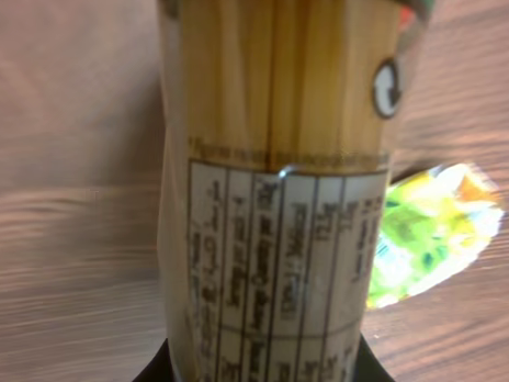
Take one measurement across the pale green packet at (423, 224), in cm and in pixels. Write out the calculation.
Actual size: about 7.5 cm
Edges: (405, 180), (445, 279)
Size in pixels = sqrt((445 - 405)^2 + (279 - 180)^2) = 107 px
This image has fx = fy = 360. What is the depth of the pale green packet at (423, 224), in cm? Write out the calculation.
Depth = focal length * actual size / size in pixels = 360 * 7.5 / 107 = 25.2 cm
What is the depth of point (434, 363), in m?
0.312
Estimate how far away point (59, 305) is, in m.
0.270
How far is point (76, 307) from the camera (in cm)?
27.2
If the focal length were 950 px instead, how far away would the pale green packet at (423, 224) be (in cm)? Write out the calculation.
Depth = focal length * actual size / size in pixels = 950 * 7.5 / 107 = 66.6 cm
